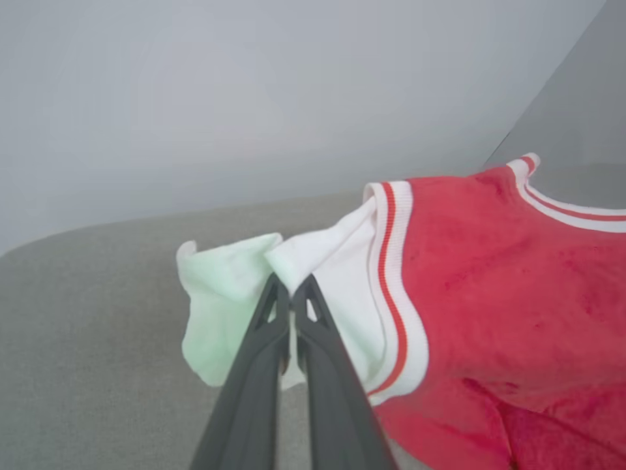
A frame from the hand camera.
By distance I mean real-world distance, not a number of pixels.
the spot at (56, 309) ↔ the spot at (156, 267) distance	105 mm
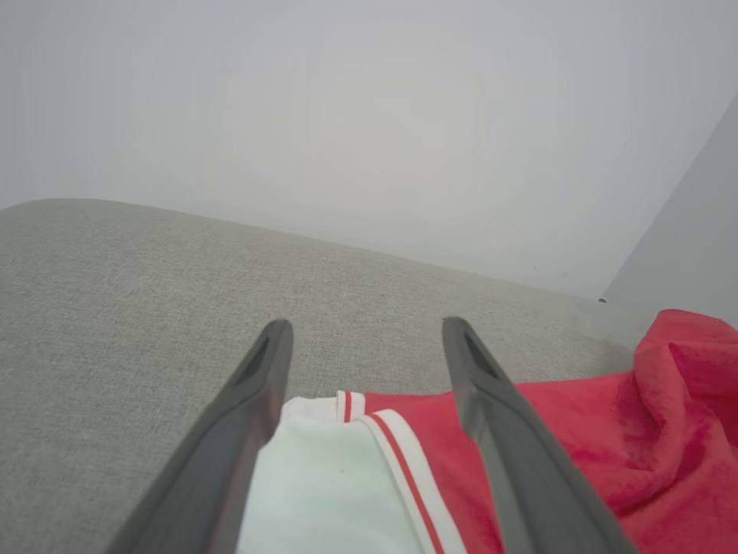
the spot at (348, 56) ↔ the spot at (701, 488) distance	564 mm
